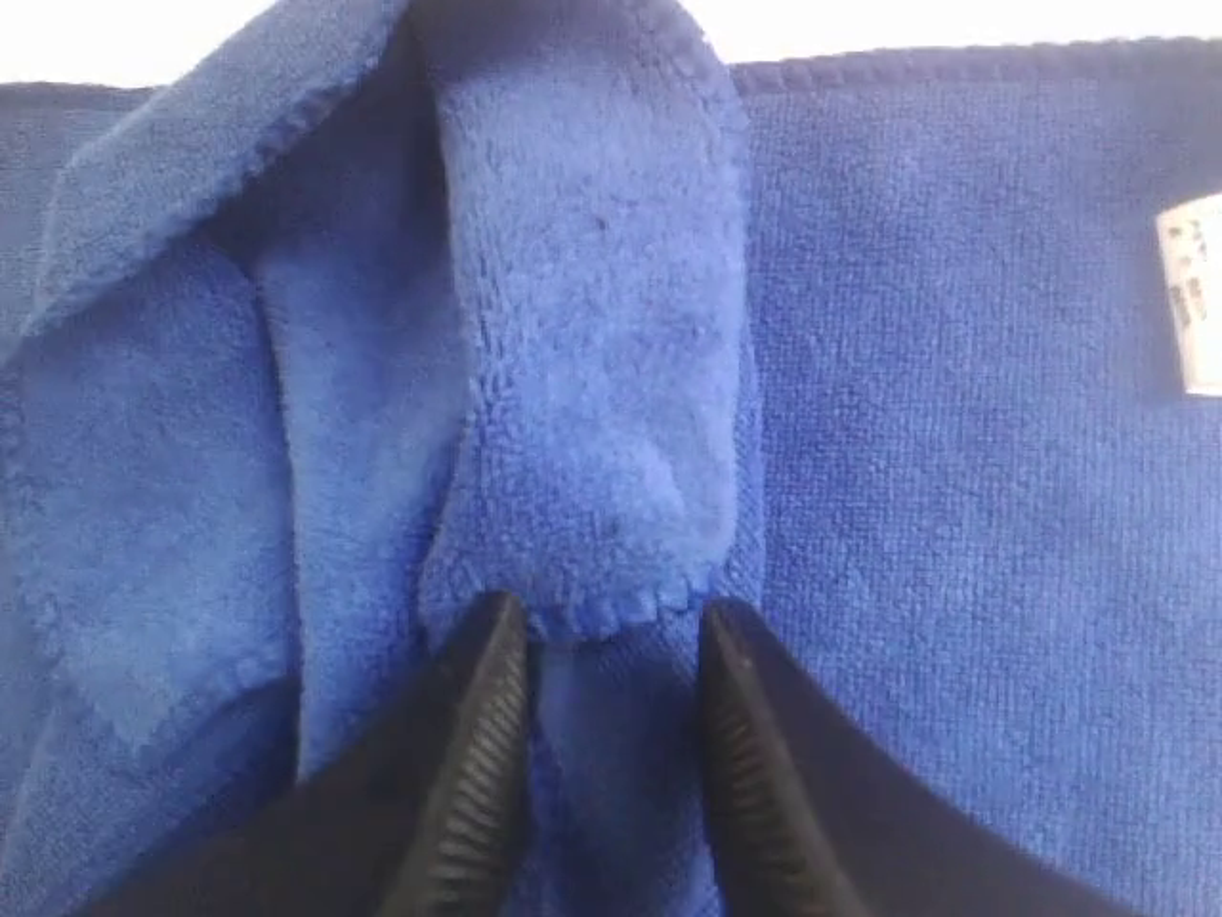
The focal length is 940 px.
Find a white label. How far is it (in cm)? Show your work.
Pixel: (1192, 297)
Opposite edges: (1189, 201), (1189, 392)
Size in pixels = 392 - 201 = 191 px
Real size ≈ 2.7 cm
Depth = focal length × real size / size in pixels = 940 × 2.7 / 191 = 13.3 cm
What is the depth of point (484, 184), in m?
0.13
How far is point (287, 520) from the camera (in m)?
0.14
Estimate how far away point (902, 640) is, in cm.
14.0
